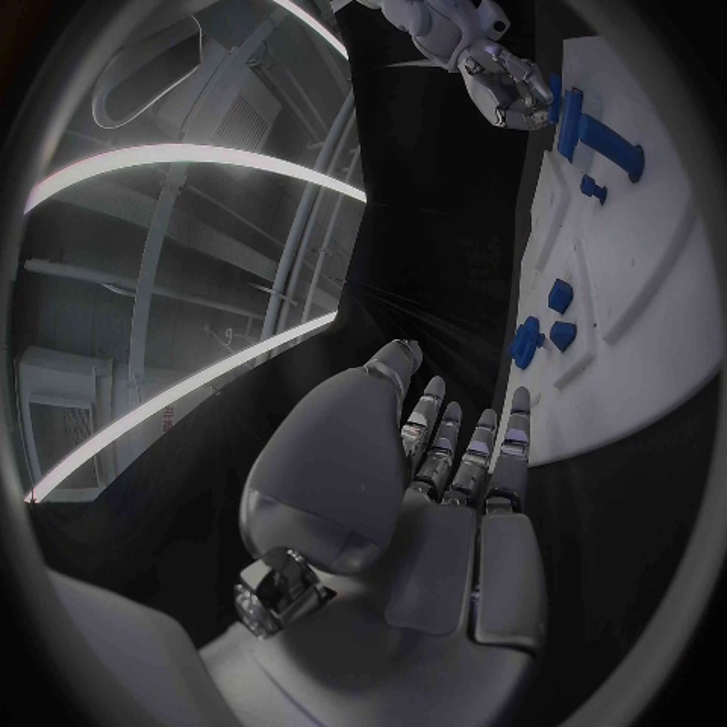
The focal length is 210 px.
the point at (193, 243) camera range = 1.388 meters
